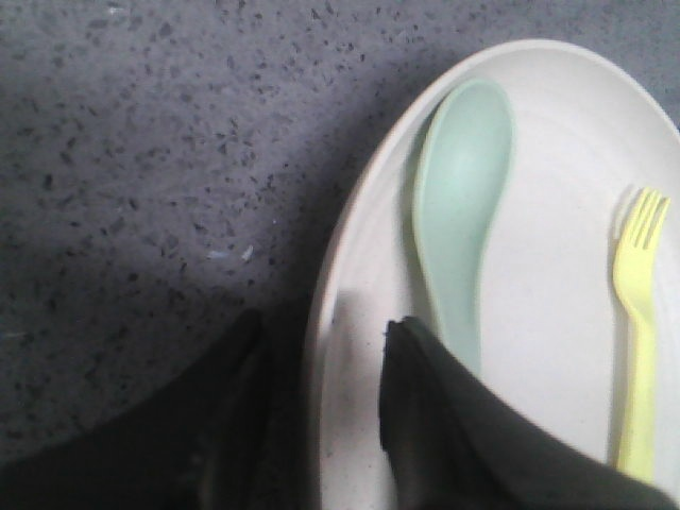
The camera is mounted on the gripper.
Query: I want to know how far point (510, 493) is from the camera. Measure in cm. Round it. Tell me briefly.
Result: Around 6 centimeters.
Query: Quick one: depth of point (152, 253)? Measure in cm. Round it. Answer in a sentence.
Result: The depth is 12 centimeters.
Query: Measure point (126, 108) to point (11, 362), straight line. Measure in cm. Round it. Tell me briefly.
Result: 6 centimeters or so.
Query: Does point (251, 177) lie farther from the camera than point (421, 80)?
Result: nope
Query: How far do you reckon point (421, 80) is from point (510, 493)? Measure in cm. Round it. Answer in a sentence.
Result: It comes to 14 centimeters.
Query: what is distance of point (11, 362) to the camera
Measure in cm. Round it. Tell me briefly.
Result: 10 centimeters from the camera.
